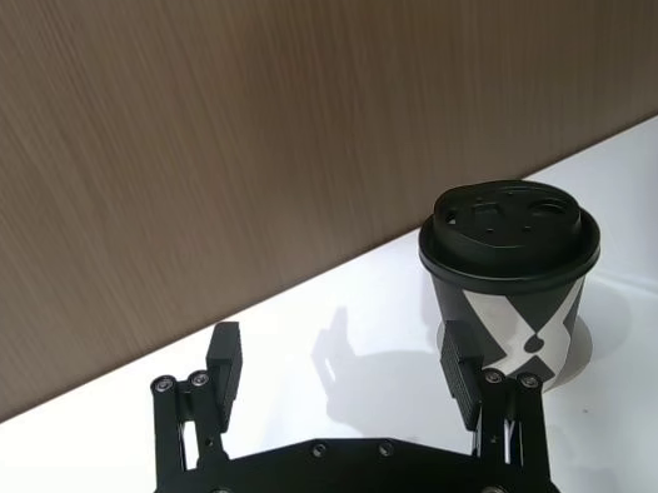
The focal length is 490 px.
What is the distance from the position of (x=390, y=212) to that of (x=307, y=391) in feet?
0.654

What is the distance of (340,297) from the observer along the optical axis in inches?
15.35

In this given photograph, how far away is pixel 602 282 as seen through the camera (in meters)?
0.332

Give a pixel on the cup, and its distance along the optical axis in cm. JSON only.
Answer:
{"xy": [512, 278], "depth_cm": 22.1}

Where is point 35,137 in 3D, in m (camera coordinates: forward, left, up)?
(0.292, 0.178, 0.066)

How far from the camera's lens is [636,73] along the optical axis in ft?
1.716

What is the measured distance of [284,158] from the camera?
1.235 feet

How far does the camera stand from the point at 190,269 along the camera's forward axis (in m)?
0.377

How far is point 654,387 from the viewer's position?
0.846 ft

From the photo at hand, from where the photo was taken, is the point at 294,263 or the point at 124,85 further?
the point at 294,263

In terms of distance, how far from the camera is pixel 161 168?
33.6 centimetres

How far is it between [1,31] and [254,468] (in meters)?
0.280

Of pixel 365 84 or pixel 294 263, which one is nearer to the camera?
pixel 365 84

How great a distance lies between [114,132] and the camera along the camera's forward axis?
1.025 ft

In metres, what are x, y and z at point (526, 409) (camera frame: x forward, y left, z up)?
(0.138, -0.055, -0.046)

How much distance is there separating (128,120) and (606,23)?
45.2 cm

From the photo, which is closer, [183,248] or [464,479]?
[464,479]

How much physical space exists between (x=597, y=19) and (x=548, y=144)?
0.124m
